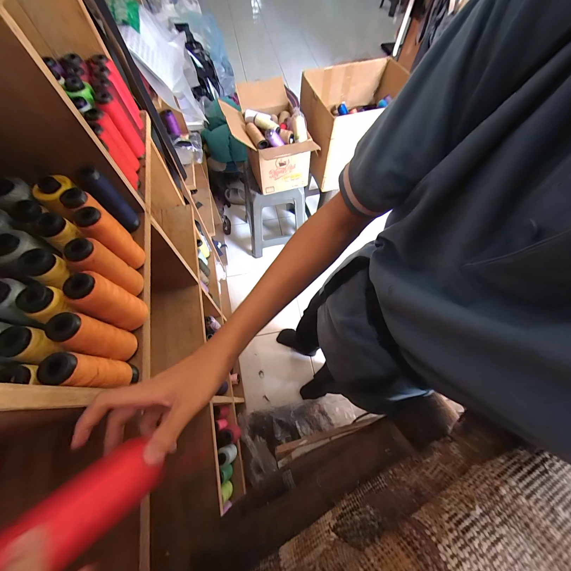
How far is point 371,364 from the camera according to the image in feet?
1.25

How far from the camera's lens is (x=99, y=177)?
35.6 centimetres

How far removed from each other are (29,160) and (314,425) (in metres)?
1.12

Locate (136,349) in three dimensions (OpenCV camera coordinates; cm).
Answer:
(-21.2, 9.1, 34.6)

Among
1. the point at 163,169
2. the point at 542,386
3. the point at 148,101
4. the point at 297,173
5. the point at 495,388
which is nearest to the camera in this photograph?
the point at 542,386

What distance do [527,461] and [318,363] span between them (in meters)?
1.10

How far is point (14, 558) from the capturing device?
0.452 feet

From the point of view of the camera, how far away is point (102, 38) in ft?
1.55

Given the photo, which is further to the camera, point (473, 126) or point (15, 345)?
point (15, 345)

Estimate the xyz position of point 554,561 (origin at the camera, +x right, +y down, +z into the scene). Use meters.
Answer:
(0.188, 0.193, 0.169)

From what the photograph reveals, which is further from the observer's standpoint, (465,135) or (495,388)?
(465,135)

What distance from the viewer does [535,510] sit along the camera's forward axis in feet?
0.60

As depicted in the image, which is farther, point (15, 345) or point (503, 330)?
point (15, 345)

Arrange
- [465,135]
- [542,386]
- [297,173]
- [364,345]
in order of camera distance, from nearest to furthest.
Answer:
[542,386] → [465,135] → [364,345] → [297,173]

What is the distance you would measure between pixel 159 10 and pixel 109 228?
3.380 feet

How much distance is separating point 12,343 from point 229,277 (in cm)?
123.6

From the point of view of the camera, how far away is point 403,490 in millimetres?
239

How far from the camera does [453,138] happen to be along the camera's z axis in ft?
0.66

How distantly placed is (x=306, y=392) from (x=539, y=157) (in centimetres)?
121.4

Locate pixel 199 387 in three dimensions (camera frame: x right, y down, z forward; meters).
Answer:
(-0.087, 0.102, 0.244)

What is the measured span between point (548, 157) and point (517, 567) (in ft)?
0.91

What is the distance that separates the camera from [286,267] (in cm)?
31.2

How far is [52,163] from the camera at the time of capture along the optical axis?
0.35m
